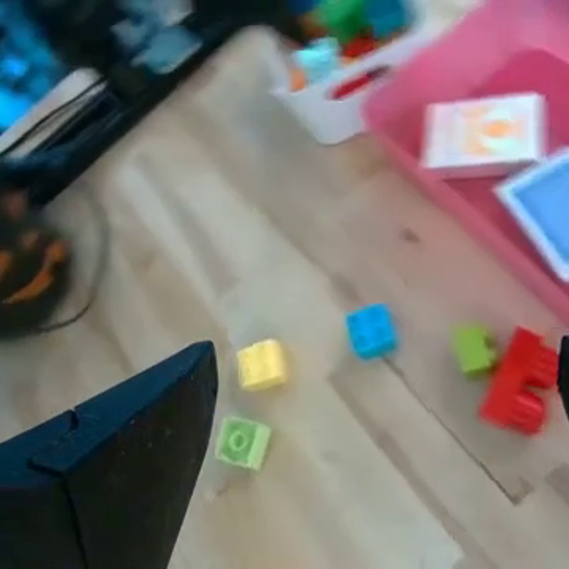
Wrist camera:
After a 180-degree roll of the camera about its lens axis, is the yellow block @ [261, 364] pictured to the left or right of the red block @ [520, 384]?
right
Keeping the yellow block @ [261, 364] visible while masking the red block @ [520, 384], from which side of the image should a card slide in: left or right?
right
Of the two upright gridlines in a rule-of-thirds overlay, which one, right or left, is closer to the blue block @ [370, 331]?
right
